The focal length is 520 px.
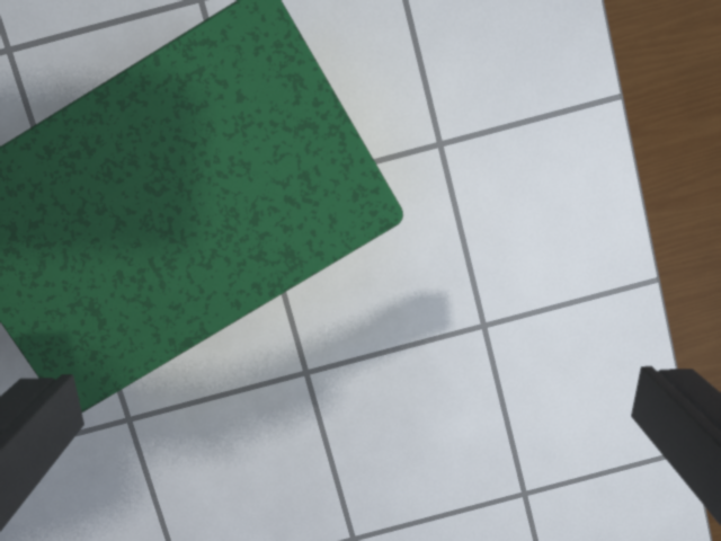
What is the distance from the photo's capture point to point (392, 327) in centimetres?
14.6

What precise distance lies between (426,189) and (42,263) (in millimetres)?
93

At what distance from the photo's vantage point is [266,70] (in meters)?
0.105

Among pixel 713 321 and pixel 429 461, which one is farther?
pixel 713 321

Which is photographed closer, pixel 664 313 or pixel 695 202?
pixel 664 313

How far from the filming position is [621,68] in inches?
32.48

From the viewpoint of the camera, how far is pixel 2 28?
13.5 centimetres

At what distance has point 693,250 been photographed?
33.81 inches

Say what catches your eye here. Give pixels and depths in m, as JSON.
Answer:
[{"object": "sponge", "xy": [180, 201], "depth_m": 0.108}]

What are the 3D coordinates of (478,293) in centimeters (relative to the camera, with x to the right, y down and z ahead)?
(3.3, 0.6, 14.6)

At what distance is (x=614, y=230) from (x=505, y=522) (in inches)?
3.55

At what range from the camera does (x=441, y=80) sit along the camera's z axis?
0.139 m

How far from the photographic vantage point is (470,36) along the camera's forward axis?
138mm

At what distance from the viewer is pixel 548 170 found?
0.468ft

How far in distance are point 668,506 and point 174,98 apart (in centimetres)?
17.3

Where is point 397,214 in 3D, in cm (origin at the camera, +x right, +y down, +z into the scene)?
(0.8, -1.2, 10.9)

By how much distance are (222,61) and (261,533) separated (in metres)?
0.128

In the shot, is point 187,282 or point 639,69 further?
point 639,69
